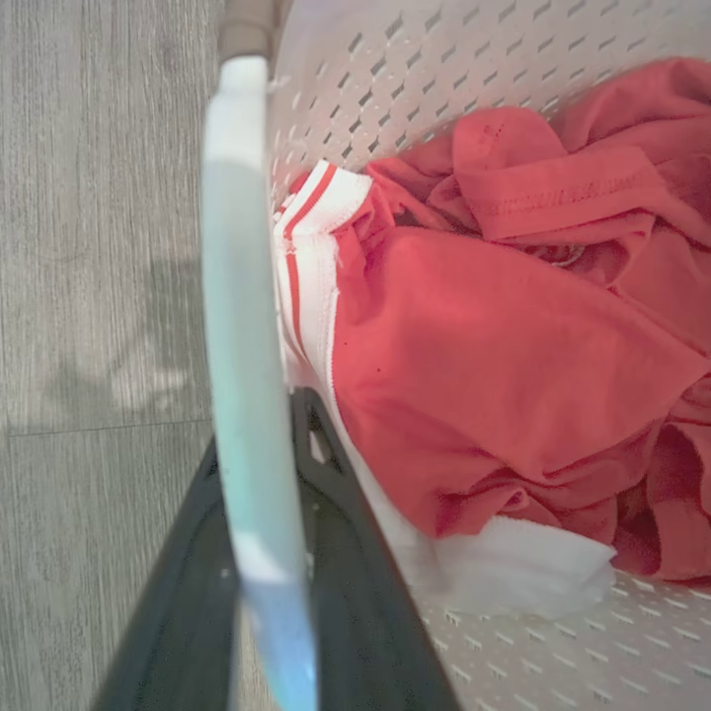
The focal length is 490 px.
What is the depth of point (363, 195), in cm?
18.6
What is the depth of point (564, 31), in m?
0.160
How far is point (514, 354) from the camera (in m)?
0.185
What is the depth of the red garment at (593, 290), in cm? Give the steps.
Actual size: about 18.3 cm
Edge pixels: (549, 524), (635, 71)
Size in the image = sqrt((635 - 549)^2 + (524 - 71)^2) = 461 px
Depth = focal length * actual size / size in the image = 490 * 18.3 / 461 = 19.5 cm
